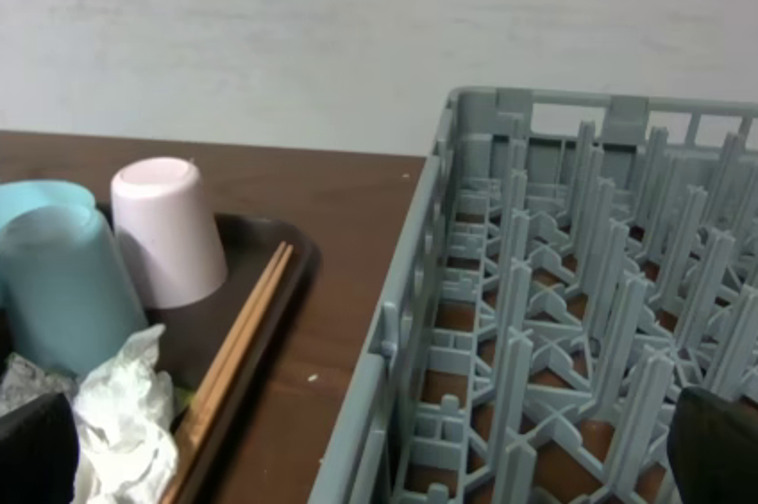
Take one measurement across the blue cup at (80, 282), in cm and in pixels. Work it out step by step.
Actual span ≈ 6.7 cm
Opposite edges: (8, 312), (124, 265)
Span in pixels = √((124 − 8)² + (312 − 265)²) = 125 px
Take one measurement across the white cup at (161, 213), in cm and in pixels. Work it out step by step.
Actual span ≈ 10.0 cm
Opposite edges: (145, 159), (188, 303)
Span in pixels = √((188 − 145)² + (303 − 159)²) = 150 px
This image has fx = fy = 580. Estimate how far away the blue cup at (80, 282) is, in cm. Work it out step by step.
Distance from the camera = focal length × actual span ÷ span in pixels = 580 × 6.7 ÷ 125 = 31.1 cm
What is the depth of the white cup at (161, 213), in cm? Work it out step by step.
Distance from the camera = focal length × actual span ÷ span in pixels = 580 × 10.0 ÷ 150 = 38.7 cm
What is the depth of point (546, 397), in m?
0.305
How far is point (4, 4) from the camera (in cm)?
61.0
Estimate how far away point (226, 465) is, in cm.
28.5
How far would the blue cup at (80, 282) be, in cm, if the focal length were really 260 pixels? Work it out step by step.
Distance from the camera = focal length × actual span ÷ span in pixels = 260 × 6.7 ÷ 125 = 13.9 cm
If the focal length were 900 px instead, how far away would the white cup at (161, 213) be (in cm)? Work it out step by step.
Distance from the camera = focal length × actual span ÷ span in pixels = 900 × 10.0 ÷ 150 = 60.0 cm
